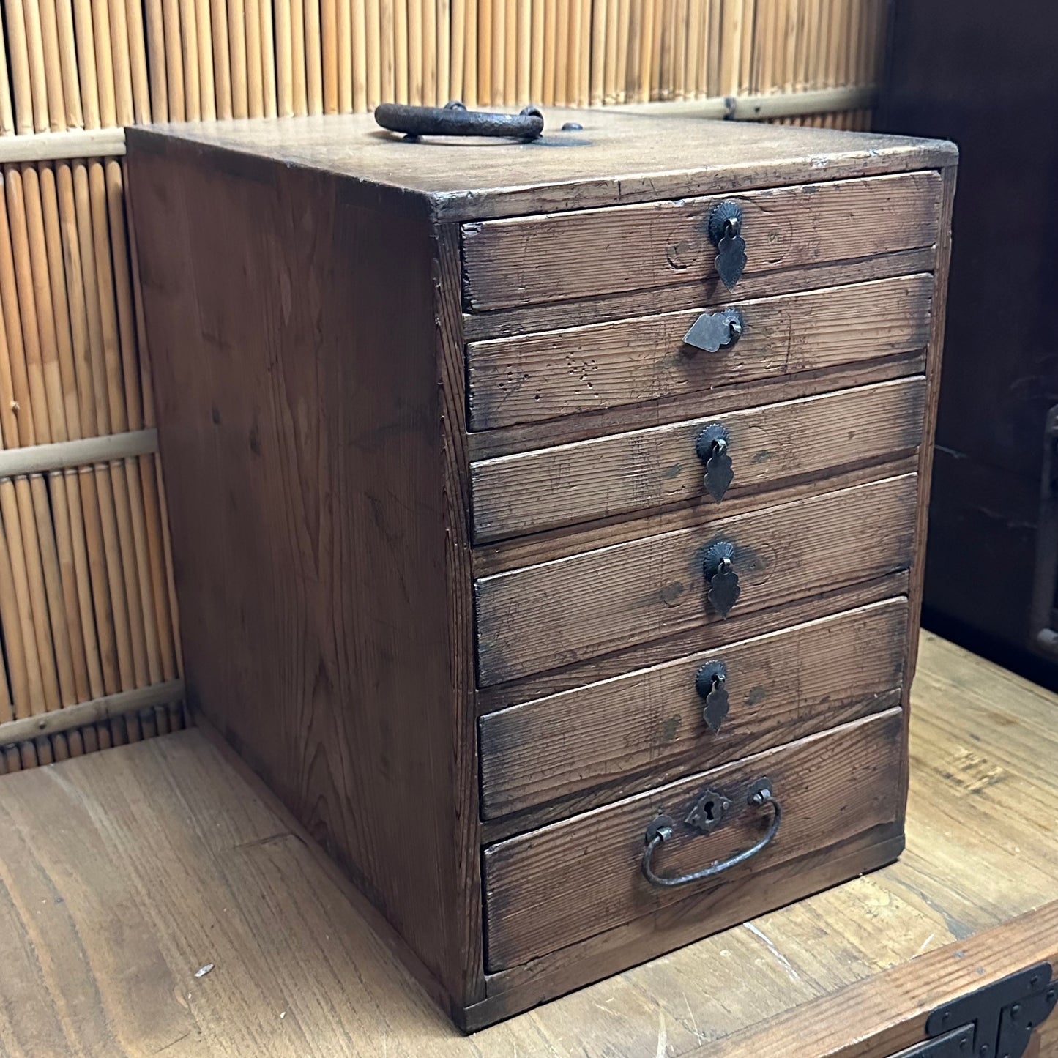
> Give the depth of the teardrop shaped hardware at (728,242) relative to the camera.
~41.5 in
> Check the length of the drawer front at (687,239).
~9.2 in
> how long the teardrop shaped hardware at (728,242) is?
~1.7 in
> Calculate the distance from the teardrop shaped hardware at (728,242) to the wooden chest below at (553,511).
~6.3 in
